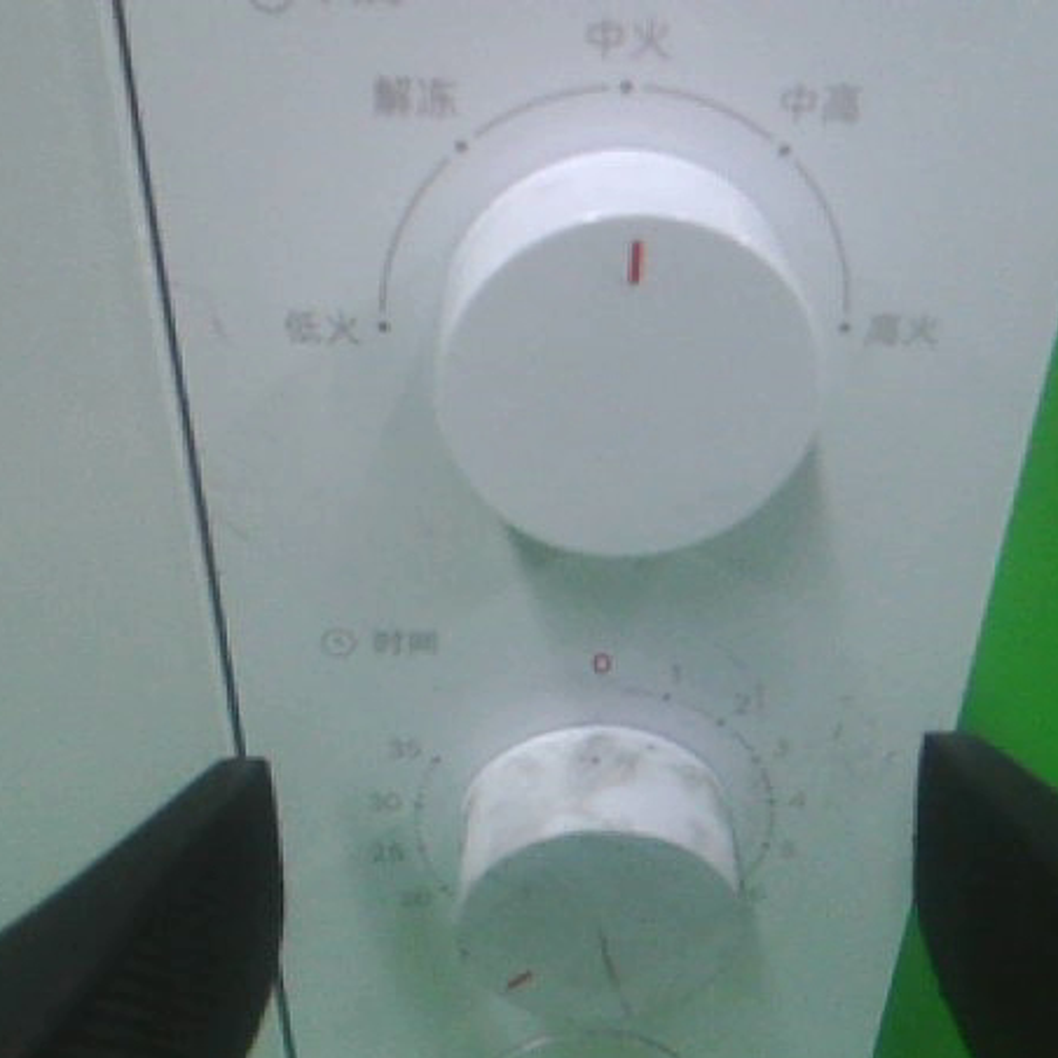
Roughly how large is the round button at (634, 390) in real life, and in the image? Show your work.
Real size ≈ 3.9 cm
Edge pixels: (538, 171), (700, 540)
Size in pixels = √((700 − 538)² + (540 − 171)²) = 403 px
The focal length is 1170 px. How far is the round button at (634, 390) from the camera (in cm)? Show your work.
Depth = focal length × real size / size in pixels = 1170 × 3.9 / 403 = 11.3 cm
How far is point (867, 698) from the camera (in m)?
0.150
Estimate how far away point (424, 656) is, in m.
0.143
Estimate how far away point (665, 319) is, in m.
0.105
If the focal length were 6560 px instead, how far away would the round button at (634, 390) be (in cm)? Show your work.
Depth = focal length × real size / size in pixels = 6560 × 3.9 / 403 = 63.5 cm
